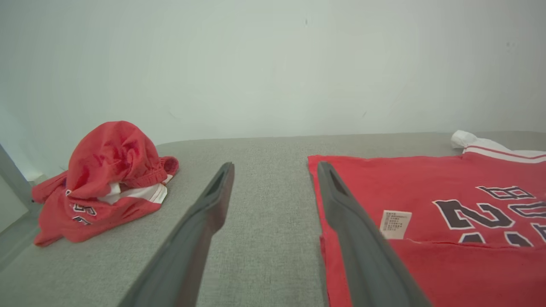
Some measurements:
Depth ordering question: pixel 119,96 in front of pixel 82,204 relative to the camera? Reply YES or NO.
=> NO.
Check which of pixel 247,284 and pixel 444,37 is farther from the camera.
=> pixel 444,37
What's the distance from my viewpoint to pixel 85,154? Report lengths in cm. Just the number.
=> 24.9
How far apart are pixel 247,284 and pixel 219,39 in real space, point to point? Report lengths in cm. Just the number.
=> 57.5
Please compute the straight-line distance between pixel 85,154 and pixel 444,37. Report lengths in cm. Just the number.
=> 81.9
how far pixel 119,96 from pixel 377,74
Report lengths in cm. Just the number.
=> 76.2
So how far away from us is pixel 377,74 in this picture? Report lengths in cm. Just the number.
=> 58.0
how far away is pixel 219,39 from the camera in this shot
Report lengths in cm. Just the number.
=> 54.4
